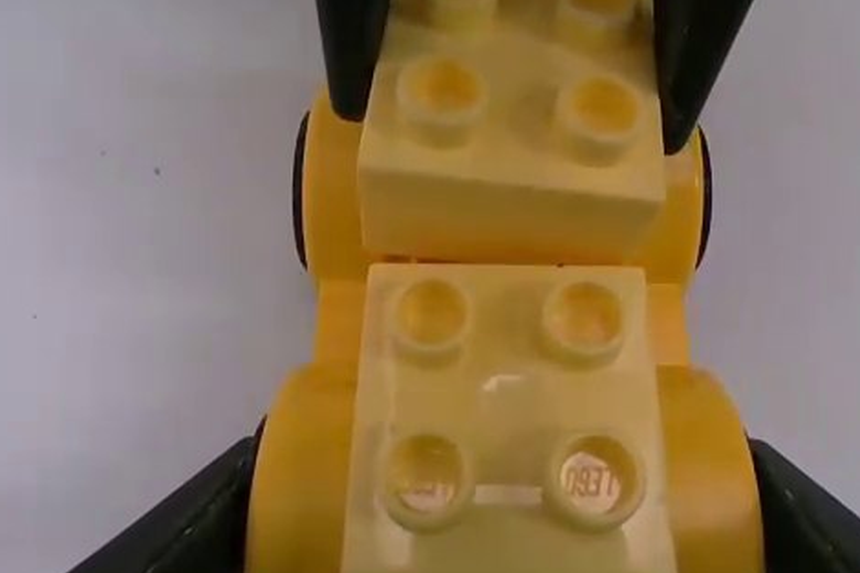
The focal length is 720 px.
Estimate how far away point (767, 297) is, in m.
0.127
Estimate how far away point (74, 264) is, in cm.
12.1
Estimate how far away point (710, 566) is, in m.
0.074
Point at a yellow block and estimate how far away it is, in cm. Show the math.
Position in the image: (509, 151)
Endpoints: (371, 95), (659, 117)
Size in pixels = √((659 - 371)² + (117 - 95)²) = 289 px
Physical size ≈ 3.3 cm
Depth = focal length · physical size / size in pixels = 720 · 3.3 / 289 = 8.2 cm
